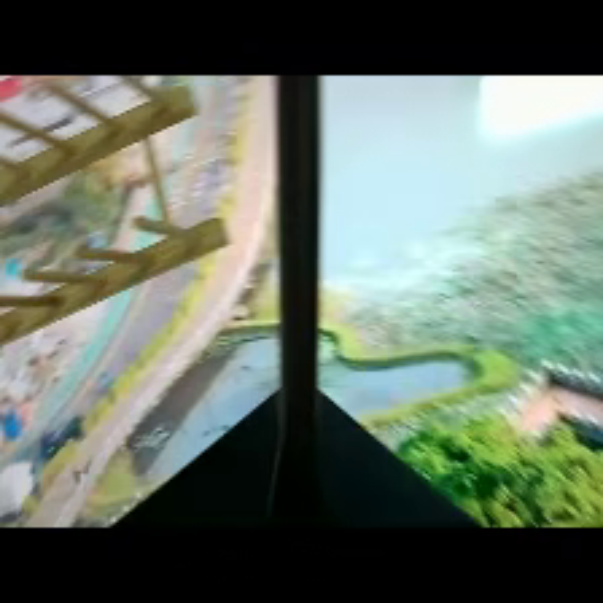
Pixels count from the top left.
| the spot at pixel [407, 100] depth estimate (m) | 0.408 |
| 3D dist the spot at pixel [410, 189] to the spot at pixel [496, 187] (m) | 0.052 |
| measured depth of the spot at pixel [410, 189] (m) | 0.407 |
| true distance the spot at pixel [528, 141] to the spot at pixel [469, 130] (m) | 0.035 |
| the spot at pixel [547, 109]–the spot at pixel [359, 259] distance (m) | 0.143 |
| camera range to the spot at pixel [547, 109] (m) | 0.386 |
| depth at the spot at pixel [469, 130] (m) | 0.398 |
